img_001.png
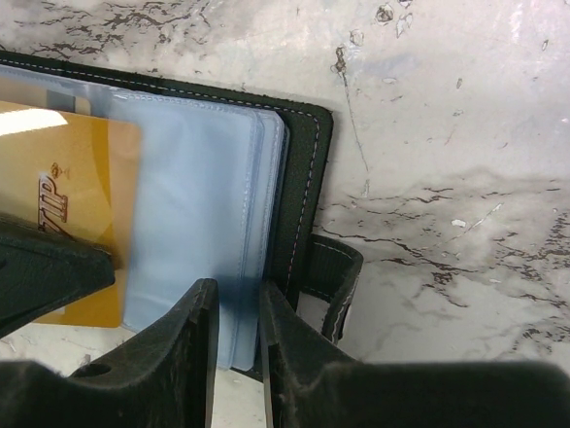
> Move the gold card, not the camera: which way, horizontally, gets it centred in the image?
right
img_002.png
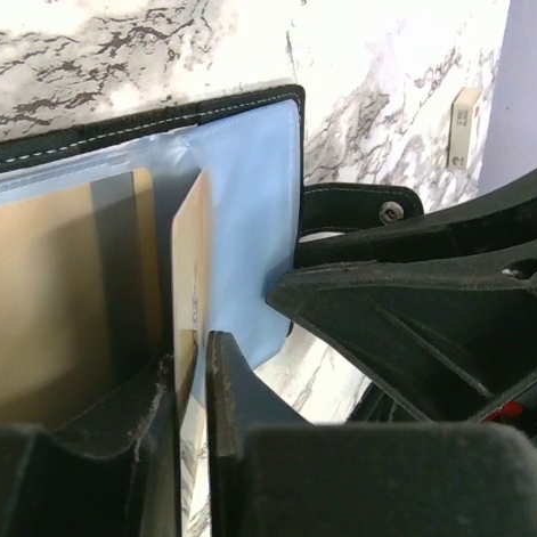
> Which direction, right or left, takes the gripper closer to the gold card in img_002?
left
